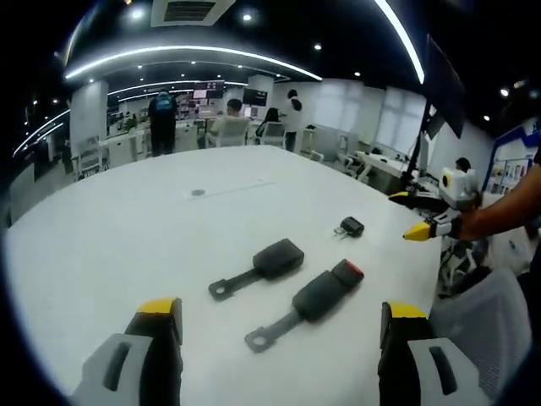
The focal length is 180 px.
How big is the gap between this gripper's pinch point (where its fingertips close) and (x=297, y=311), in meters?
0.124

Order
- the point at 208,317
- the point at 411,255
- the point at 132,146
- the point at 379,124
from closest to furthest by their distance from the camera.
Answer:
the point at 208,317 < the point at 411,255 < the point at 132,146 < the point at 379,124

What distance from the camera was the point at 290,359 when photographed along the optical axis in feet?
0.526

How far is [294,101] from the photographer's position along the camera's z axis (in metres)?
4.205

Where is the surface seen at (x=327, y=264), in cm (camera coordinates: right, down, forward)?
(9.0, 8.3, 30.9)

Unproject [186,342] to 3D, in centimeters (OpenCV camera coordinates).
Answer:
(-10.7, 14.4, 15.3)

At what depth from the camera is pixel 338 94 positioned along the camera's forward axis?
169.16 inches

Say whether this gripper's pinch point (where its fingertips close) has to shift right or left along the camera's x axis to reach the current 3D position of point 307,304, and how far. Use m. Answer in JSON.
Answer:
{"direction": "right", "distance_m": 0.034}

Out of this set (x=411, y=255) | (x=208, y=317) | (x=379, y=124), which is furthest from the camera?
(x=379, y=124)

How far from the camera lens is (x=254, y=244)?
1.066 ft

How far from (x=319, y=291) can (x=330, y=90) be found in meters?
6.105

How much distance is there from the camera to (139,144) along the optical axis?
1.931m

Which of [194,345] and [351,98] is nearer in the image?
[194,345]

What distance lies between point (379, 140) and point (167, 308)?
5.165m

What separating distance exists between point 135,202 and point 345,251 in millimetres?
531

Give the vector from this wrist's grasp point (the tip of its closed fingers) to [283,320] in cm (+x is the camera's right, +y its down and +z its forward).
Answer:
(0.4, 7.3, 8.9)

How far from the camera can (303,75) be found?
181.43 inches

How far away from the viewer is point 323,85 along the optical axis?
14.784 feet

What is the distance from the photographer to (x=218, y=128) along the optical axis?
7.986ft

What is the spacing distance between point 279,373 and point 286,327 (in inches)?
2.50

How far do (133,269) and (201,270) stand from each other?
0.401ft

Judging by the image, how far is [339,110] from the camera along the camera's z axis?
443.5 cm

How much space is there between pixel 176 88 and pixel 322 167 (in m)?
5.708

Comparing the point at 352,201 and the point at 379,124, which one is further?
the point at 379,124

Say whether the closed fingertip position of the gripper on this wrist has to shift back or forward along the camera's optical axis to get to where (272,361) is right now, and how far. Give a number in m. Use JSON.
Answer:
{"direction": "forward", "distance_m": 0.040}

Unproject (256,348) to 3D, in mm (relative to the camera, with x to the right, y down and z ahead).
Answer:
(-25, 150, 167)

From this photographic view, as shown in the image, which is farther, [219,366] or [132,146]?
[132,146]
